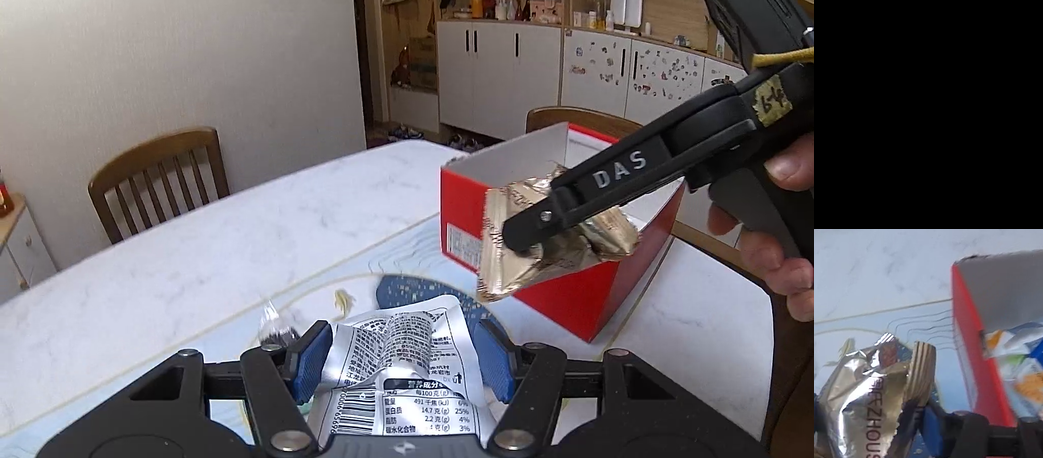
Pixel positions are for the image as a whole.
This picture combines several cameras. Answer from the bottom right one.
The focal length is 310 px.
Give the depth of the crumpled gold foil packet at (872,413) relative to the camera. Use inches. 4.4 in
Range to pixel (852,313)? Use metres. 0.422 m
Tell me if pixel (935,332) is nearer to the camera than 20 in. yep
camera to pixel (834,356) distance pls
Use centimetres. 37.3 cm
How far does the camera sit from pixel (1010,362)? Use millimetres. 297 mm
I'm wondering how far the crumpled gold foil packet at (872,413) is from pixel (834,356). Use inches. 11.0 in
